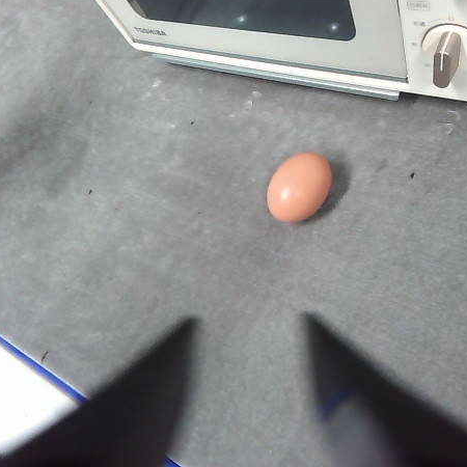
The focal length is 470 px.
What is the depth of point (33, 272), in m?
0.44
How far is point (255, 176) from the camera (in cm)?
40.0
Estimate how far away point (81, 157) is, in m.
0.49
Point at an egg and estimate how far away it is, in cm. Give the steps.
Pixel: (301, 187)
Opposite edges: (282, 221), (316, 153)
Apparent size = √((316 - 282)² + (221 - 153)²) = 76 px
True size ≈ 5.8 cm
Depth = focal length · true size / apparent size = 470 · 5.8 / 76 = 35.9 cm
